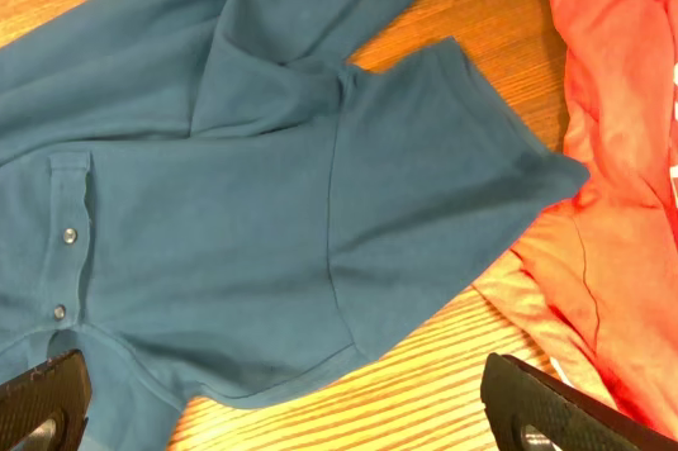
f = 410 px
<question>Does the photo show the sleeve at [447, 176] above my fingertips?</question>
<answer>Yes.</answer>
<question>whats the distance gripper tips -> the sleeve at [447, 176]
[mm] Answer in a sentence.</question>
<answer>From the end effector fingertips to the sleeve at [447, 176] it is 255 mm.</answer>
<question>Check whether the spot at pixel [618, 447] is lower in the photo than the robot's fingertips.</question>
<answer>Yes.</answer>
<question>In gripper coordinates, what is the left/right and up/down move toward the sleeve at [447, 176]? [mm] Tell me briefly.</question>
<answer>You'd move 115 mm right and 27 mm down.</answer>
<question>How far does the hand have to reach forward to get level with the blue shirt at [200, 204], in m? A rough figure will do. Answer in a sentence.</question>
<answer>Moving straight along its axis, the tool tip reaches the level of the blue shirt at [200, 204] after 0.23 m.</answer>
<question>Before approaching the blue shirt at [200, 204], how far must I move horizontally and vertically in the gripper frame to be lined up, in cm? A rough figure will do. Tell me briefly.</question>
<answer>It's 7 cm left and 5 cm down.</answer>
